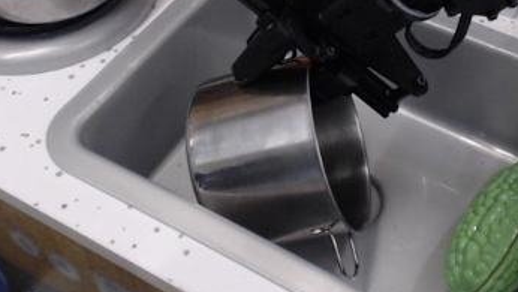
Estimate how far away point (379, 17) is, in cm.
38.5
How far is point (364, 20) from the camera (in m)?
0.389
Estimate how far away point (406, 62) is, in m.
0.420
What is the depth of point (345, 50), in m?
0.401
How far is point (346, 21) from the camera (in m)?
0.393
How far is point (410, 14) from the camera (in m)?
0.368
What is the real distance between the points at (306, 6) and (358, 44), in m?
0.028
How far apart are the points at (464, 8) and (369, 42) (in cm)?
5.1
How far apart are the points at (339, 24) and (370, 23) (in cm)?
1.5
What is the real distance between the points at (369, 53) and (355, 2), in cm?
2.9
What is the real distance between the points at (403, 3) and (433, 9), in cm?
1.6
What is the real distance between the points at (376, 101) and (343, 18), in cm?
5.7
